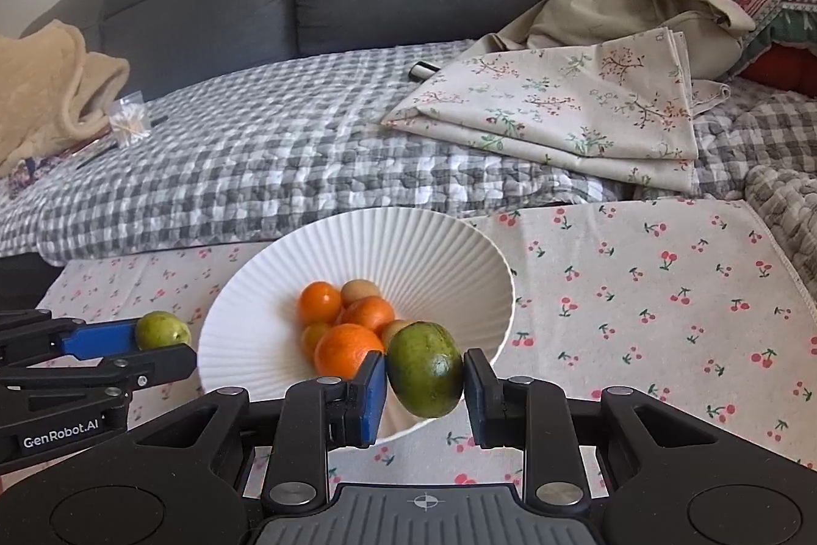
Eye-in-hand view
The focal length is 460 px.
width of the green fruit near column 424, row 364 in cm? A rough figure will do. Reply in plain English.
I'd put it at 2 centimeters.
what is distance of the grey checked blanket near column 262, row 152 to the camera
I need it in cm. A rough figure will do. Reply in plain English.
Roughly 46 centimeters from the viewpoint.
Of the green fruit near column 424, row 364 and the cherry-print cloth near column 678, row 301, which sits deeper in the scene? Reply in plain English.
The cherry-print cloth.
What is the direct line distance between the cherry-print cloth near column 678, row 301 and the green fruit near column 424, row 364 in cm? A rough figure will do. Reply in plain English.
Around 23 centimeters.
